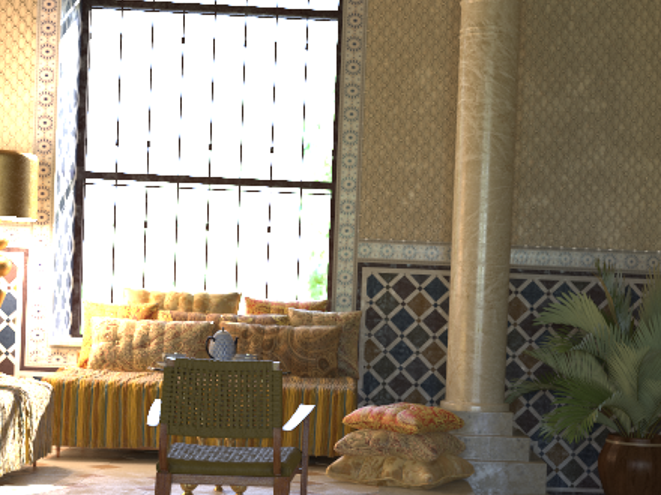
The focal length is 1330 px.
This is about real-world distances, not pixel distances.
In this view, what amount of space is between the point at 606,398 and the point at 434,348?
93.6 inches

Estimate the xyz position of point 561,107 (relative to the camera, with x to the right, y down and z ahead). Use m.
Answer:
(2.36, -1.44, 13.57)

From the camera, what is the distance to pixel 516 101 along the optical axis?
12.8m

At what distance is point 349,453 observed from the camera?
11254 mm

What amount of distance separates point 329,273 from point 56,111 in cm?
328

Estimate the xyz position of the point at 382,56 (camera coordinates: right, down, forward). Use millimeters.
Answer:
(536, -1936, 13650)

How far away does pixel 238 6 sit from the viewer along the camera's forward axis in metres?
14.7

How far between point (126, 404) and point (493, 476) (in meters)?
3.42

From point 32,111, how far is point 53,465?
152 inches

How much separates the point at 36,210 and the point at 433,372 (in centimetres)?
418

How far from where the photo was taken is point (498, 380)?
41.4ft

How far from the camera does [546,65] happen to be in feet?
44.6

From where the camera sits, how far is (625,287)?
44.2 feet

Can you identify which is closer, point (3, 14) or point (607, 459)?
point (607, 459)

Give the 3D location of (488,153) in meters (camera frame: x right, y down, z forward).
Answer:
(1.51, -0.89, 12.65)

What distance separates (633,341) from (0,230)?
6369mm

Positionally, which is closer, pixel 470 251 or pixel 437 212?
pixel 470 251

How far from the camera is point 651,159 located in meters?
13.5

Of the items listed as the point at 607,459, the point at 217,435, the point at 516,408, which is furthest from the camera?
the point at 516,408

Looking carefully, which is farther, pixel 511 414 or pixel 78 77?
pixel 78 77

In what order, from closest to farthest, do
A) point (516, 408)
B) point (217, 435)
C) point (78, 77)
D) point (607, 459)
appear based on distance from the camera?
point (217, 435), point (607, 459), point (516, 408), point (78, 77)

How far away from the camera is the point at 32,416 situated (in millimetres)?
10967

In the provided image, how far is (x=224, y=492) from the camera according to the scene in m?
10.4
